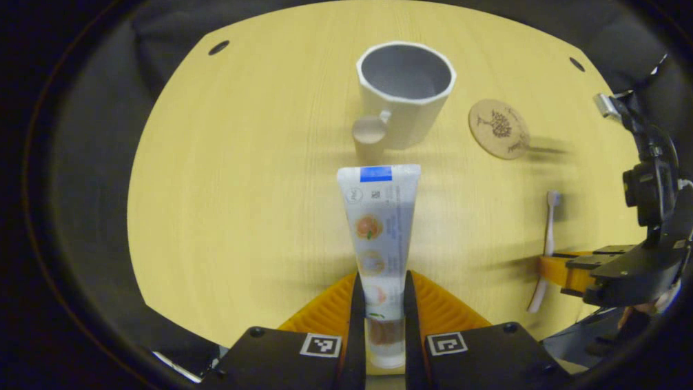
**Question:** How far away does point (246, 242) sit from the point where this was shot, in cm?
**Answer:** 27.6 centimetres

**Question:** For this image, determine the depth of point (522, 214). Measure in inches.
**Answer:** 8.6 inches

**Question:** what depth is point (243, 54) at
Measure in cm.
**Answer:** 35.7 centimetres

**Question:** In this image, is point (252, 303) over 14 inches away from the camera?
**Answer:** No

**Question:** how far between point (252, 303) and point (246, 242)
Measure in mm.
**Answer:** 102 millimetres

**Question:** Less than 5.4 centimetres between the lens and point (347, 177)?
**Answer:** No

